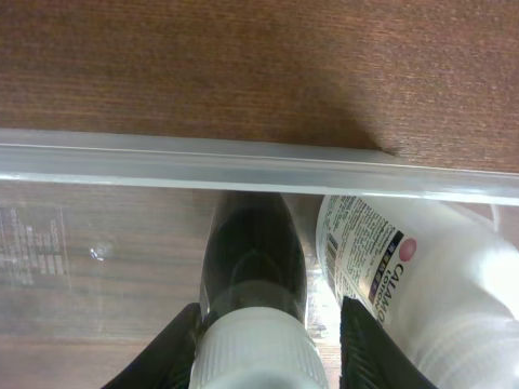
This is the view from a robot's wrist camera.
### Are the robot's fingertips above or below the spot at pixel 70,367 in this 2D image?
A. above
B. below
A. above

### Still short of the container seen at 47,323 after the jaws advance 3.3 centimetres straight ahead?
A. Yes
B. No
A. Yes

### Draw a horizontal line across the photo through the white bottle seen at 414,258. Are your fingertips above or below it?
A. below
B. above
A. below

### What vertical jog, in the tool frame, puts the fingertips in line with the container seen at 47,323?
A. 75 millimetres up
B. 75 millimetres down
B. 75 millimetres down

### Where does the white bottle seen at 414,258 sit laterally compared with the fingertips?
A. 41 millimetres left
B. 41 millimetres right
B. 41 millimetres right

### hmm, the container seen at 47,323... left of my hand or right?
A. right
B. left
B. left

